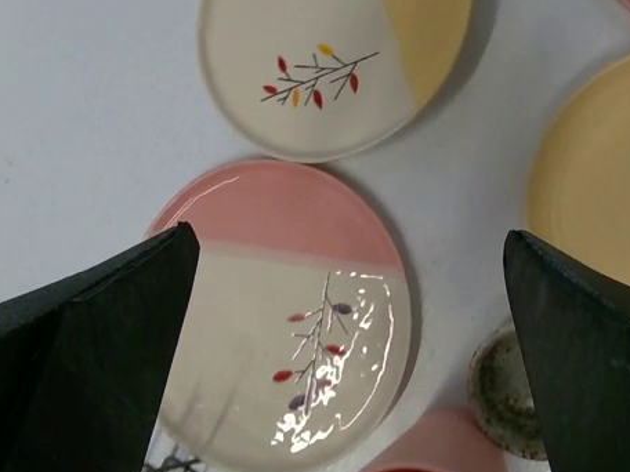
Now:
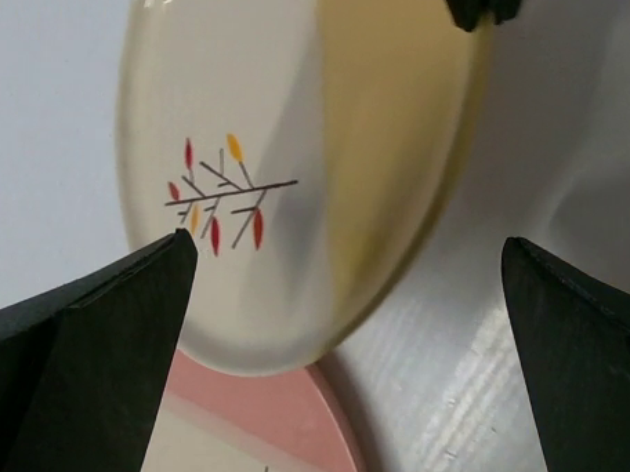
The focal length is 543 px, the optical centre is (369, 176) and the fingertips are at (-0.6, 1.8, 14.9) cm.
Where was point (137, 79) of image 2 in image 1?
[212, 37]
